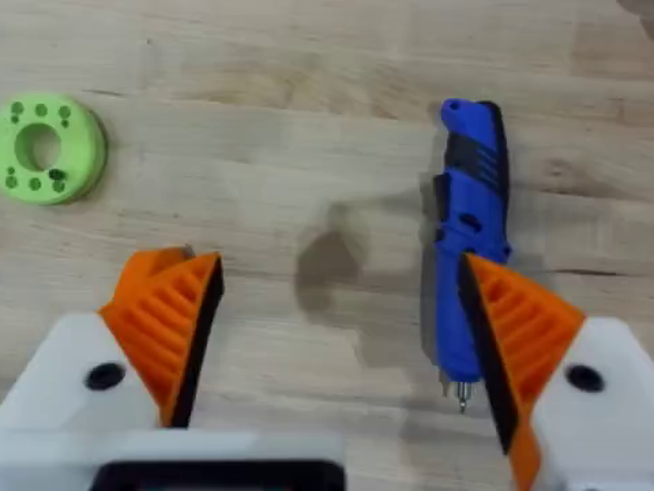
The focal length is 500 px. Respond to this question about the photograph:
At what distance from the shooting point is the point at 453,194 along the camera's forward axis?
0.36 meters

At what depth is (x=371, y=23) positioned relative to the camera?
0.39 meters

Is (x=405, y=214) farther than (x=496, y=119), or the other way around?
(x=405, y=214)

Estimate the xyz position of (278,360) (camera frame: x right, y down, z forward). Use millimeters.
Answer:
(-39, 93, 405)

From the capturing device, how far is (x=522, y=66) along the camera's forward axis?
38.4cm

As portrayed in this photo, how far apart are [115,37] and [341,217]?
0.23 metres

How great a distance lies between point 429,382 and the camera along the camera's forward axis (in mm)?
397

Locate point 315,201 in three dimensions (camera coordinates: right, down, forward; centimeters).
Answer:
(-0.9, -3.6, 39.9)

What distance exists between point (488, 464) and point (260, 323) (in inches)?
8.38

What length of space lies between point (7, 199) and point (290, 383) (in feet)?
0.92

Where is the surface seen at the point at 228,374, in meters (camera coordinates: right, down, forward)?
(-0.080, 0.105, 0.409)

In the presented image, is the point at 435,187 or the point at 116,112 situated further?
the point at 116,112

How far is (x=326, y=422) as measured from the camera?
0.40 m

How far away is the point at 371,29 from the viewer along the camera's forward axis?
1.285ft

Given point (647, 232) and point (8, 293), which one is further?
point (8, 293)

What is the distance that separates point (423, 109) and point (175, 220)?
218 millimetres

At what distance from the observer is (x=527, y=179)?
1.267 feet

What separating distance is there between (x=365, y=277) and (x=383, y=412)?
109 mm

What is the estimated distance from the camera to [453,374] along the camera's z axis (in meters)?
0.36

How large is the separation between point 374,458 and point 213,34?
365 millimetres

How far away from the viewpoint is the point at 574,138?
1.255 ft
